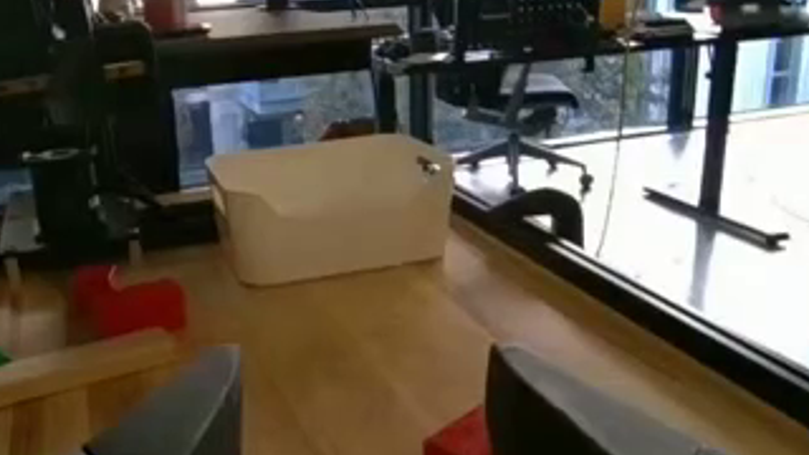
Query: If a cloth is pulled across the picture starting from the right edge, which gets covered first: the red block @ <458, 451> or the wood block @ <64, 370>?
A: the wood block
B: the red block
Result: B
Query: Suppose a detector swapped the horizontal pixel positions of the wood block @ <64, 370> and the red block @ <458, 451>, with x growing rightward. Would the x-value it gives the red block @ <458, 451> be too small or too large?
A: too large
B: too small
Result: B
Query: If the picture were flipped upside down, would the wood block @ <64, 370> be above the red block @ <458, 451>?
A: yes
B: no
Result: B
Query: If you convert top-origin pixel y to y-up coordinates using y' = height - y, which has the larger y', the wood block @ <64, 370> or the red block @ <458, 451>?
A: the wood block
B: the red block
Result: A
